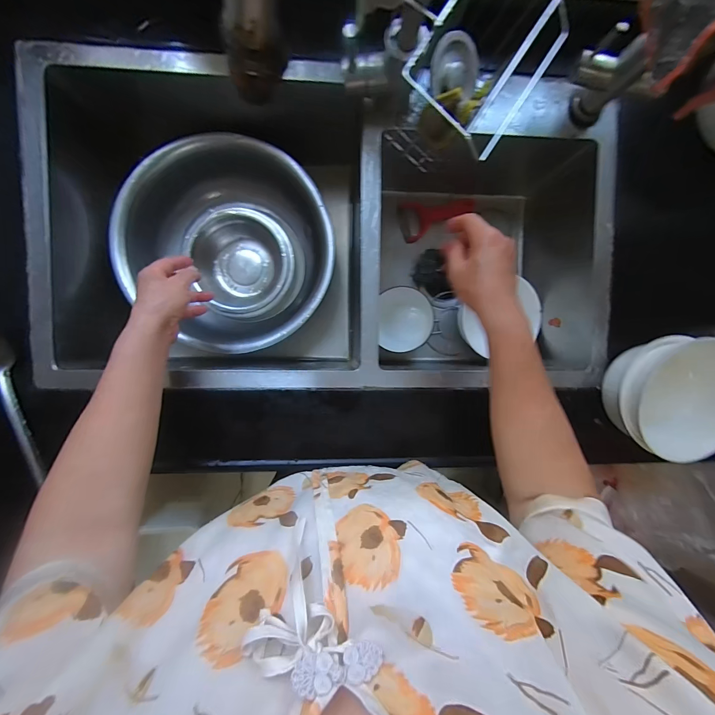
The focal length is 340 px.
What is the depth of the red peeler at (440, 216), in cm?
62.5
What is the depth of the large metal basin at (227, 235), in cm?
57.8
